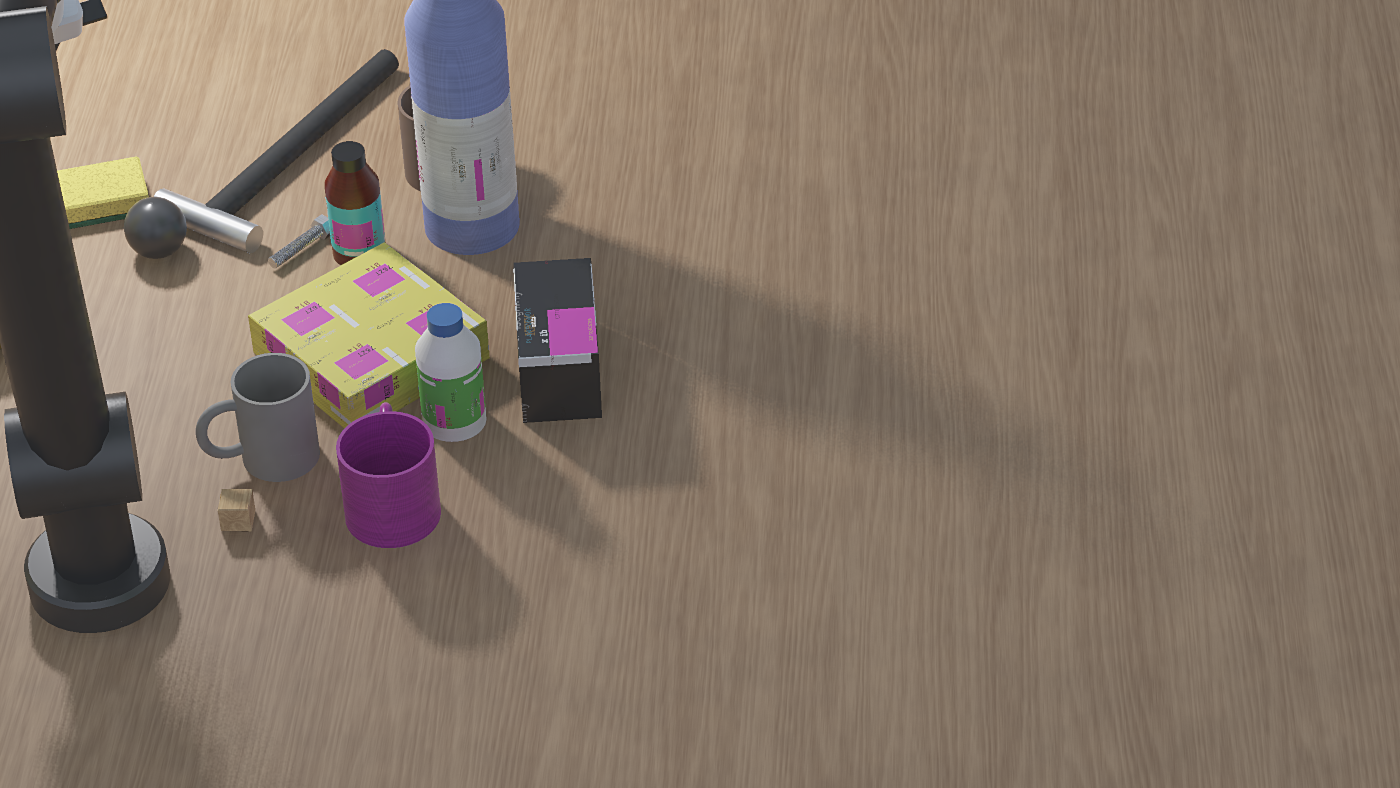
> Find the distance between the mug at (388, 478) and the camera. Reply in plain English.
Close to 2.60 m.
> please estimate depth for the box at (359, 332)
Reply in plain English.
The camera is 2.79 m from the box at (359, 332).
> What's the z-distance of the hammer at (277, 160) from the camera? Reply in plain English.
Close to 3.01 m.
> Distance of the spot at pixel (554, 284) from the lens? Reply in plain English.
Approximately 2.78 m.
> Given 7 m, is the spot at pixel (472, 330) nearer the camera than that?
yes
